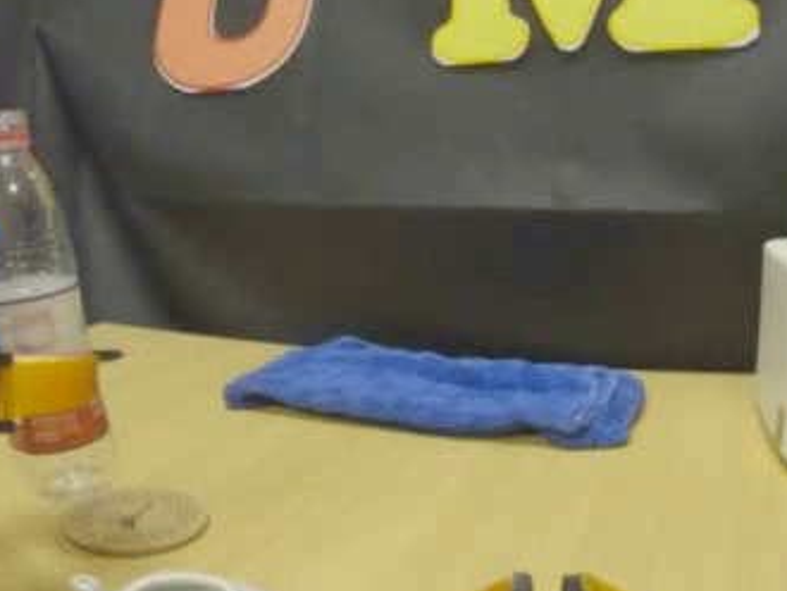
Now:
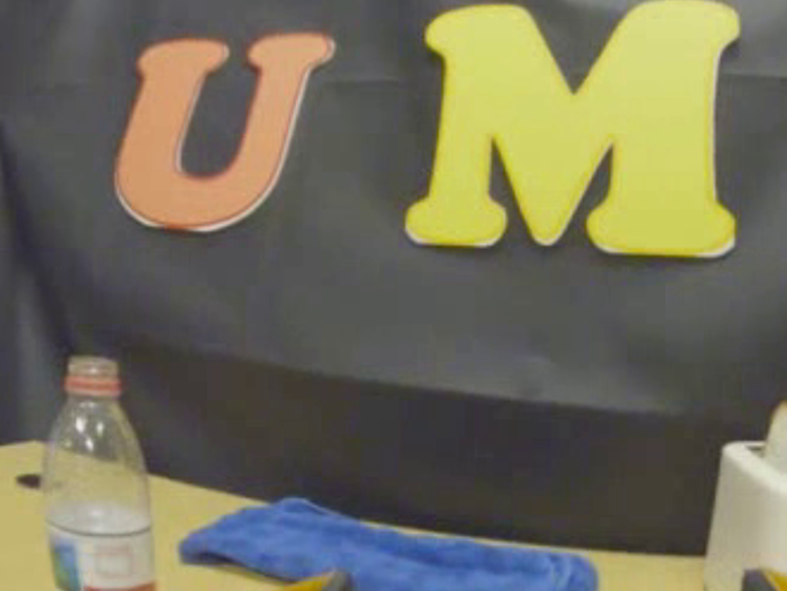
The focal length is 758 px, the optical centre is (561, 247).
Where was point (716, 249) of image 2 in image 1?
[742, 38]
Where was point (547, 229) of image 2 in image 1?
[570, 35]
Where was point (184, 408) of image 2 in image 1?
[240, 265]
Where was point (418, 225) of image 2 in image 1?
[444, 48]
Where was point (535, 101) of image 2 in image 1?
out of view
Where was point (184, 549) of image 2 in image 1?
[229, 394]
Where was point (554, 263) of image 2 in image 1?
[580, 70]
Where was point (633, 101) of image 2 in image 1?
out of view
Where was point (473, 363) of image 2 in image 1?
[509, 183]
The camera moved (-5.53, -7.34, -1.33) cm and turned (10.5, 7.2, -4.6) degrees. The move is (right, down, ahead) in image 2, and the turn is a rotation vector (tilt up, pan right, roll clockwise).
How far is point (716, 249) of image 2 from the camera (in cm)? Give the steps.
In image 1: (742, 38)
Lens distortion: too large to triangulate
Depth ~ 70.0 cm
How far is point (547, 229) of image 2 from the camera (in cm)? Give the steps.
In image 1: (570, 35)
Lens distortion: too large to triangulate
Depth ~ 75.1 cm
